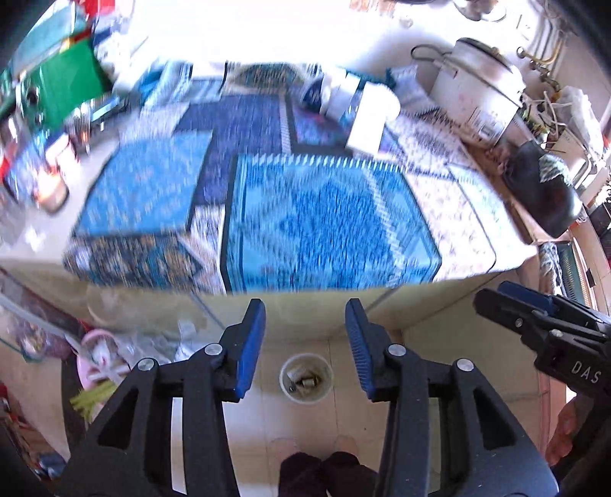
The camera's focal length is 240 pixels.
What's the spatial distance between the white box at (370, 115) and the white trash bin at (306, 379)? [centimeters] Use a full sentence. The estimated distance from the white trash bin at (306, 379) to the white box at (370, 115) is 82.7 cm.
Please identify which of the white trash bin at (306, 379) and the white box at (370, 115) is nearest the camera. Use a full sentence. Of the white trash bin at (306, 379) and the white box at (370, 115), the lower depth value goes to the white box.
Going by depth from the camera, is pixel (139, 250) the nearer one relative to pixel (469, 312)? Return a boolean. true
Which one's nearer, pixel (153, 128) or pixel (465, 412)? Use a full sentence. Looking at pixel (153, 128) and pixel (465, 412), what sits nearer the lens is pixel (465, 412).
